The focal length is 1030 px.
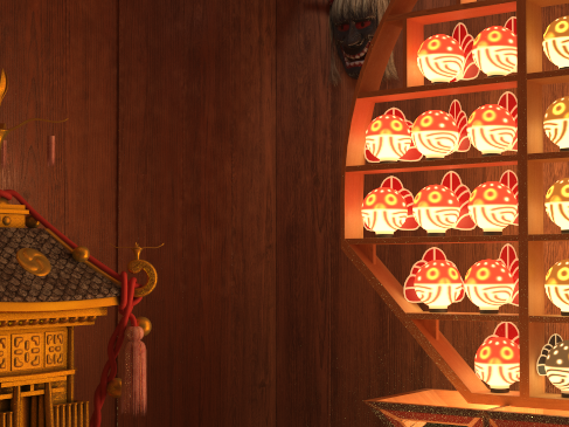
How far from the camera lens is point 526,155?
9.06 ft

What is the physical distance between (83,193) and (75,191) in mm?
32

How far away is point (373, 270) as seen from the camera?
3084 millimetres

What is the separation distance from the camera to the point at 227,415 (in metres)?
3.87

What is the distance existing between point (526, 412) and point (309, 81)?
1.72 meters

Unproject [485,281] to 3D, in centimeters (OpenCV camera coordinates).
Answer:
(55, 19, 281)

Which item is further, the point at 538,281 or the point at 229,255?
the point at 229,255

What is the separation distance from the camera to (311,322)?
400cm

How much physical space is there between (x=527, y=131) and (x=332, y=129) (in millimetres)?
1296

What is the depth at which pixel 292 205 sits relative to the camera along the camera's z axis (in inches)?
161

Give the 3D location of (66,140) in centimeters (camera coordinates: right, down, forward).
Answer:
(-68, -23, 335)

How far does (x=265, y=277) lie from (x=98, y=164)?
910 millimetres

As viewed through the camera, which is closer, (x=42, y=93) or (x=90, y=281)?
(x=90, y=281)

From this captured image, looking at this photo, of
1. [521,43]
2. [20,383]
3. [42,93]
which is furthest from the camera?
[42,93]

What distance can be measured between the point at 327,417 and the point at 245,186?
3.06 ft

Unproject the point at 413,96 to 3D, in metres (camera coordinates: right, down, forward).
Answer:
(0.38, -0.35, 3.08)

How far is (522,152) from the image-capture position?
9.09 feet

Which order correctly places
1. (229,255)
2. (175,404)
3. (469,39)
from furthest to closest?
(229,255) > (175,404) > (469,39)

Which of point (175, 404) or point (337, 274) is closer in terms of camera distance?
point (175, 404)

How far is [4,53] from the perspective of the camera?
10.4ft

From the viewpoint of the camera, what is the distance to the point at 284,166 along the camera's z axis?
4113mm

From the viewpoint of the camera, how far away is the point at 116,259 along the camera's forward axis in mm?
3487

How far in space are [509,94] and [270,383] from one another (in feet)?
5.48
